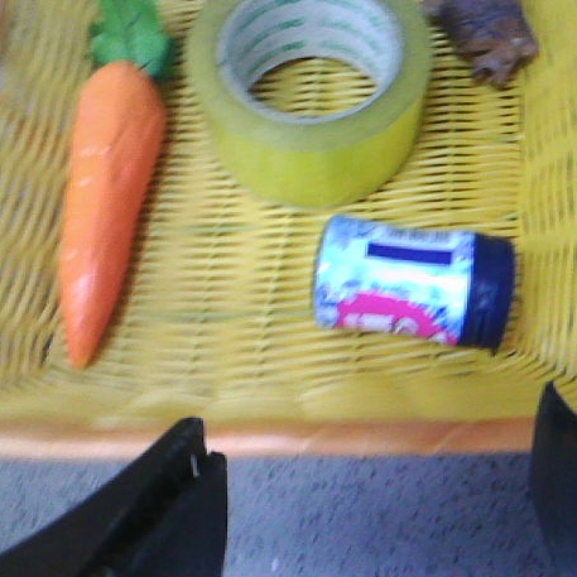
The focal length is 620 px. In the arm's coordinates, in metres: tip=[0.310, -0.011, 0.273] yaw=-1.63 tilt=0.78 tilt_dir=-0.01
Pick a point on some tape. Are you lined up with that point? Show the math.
Tape: at (312, 94)
Going straight down, the gripper lands at: (395, 519)
Offset right in the picture: about -0.037 m
Offset up in the picture: about 0.218 m
Picture right, in the arm's axes = (cos(yaw), sin(yaw)) = (cos(-1.63), sin(-1.63)) = (-0.059, -0.998)
Picture up, in the arm's axes = (-sin(yaw), cos(yaw)) = (0.998, -0.059)
Move = offset right * picture right + offset up * picture up = -0.037 * (-0.059, -0.998) + 0.218 * (0.998, -0.059) = (0.220, 0.024) m
New position = tip + move = (0.310, -0.011) + (0.220, 0.024) = (0.530, 0.013) m
Distance to move = sqrt(0.220^2 + 0.024^2) = 0.221 m
Lined up (within 0.02 m)? 0.221 >= 0.02, so no
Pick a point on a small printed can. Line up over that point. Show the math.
Small printed can: at (413, 280)
Going straight down, the gripper lands at: (395, 519)
Offset right in the picture: about 0.012 m
Offset up in the picture: about 0.084 m
Picture right, in the arm's axes = (cos(yaw), sin(yaw)) = (cos(-1.63), sin(-1.63)) = (-0.059, -0.998)
Picture up, in the arm's axes = (-sin(yaw), cos(yaw)) = (0.998, -0.059)
Move = offset right * picture right + offset up * picture up = 0.012 * (-0.059, -0.998) + 0.084 * (0.998, -0.059) = (0.083, -0.017) m
New position = tip + move = (0.310, -0.011) + (0.083, -0.017) = (0.393, -0.028) m
Distance to move = sqrt(0.083^2 + (-0.017)^2) = 0.085 m
Lined up to begin with (within 0.02 m)? 0.085 >= 0.02, so no
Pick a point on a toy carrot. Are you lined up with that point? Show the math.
Toy carrot: at (105, 190)
Going straight down, the gripper lands at: (395, 519)
Offset right in the picture: about -0.125 m
Offset up in the picture: about 0.140 m
Picture right, in the arm's axes = (cos(yaw), sin(yaw)) = (cos(-1.63), sin(-1.63)) = (-0.059, -0.998)
Picture up, in the arm's axes = (-sin(yaw), cos(yaw)) = (0.998, -0.059)
Move = offset right * picture right + offset up * picture up = -0.125 * (-0.059, -0.998) + 0.140 * (0.998, -0.059) = (0.147, 0.116) m
New position = tip + move = (0.310, -0.011) + (0.147, 0.116) = (0.457, 0.105) m
Distance to move = sqrt(0.147^2 + 0.116^2) = 0.187 m
Lined up (within 0.02 m)? 0.187 >= 0.02, so no
